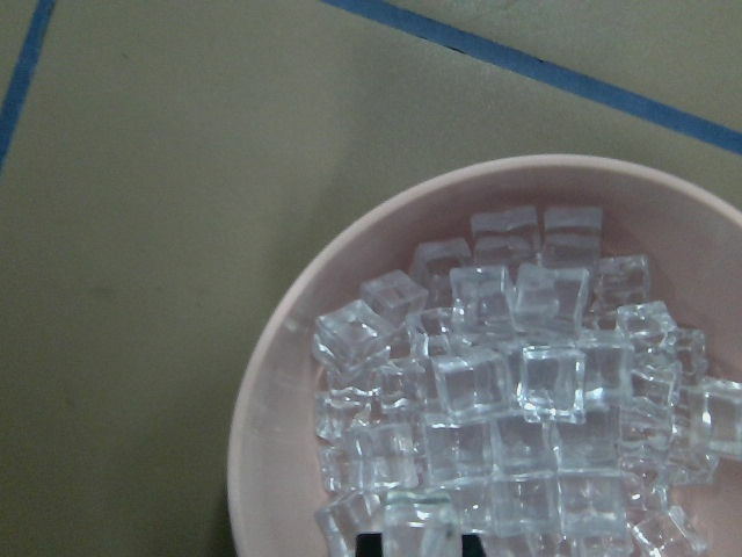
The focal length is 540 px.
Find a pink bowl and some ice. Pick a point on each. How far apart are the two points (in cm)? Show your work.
Pink bowl: pixel (661, 215), depth ~ 18.0 cm
Ice: pixel (552, 374), depth ~ 20.1 cm
Difference across the image ~ 6.4 cm
Depth difference = 20.1 - 18.0 = 2.1 cm
Total distance = sqrt(difference across the image**2 + depth difference**2) = sqrt(6.4**2 + 2.1**2) = 6.7 cm
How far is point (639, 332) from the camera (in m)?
0.21
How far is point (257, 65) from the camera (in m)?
0.26
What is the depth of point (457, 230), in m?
0.21
